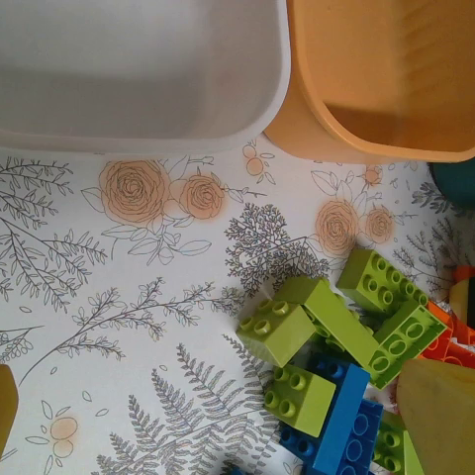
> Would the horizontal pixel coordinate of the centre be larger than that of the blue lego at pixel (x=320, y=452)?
no
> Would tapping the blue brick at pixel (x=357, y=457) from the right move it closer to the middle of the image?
yes
